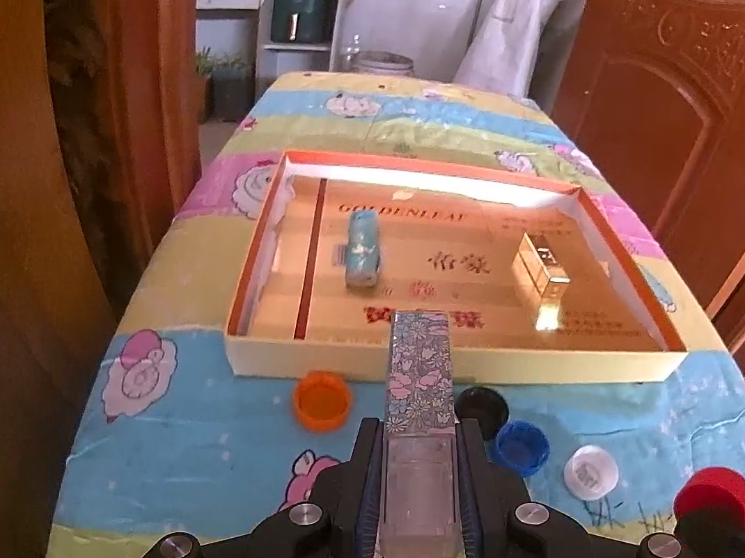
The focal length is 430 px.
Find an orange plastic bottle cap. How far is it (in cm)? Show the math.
Position in the image: (324, 397)
Opposite edges: (292, 402), (351, 402)
Span in the image = 351 - 292 = 59 px
True span: about 3.1 cm
Depth = focal length * true span / span in the image = 430 * 3.1 / 59 = 22.6 cm
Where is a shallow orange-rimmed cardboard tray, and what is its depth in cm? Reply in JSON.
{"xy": [455, 225], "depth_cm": 36.8}
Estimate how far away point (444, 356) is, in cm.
13.1
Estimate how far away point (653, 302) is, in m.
0.30
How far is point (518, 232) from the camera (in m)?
0.38
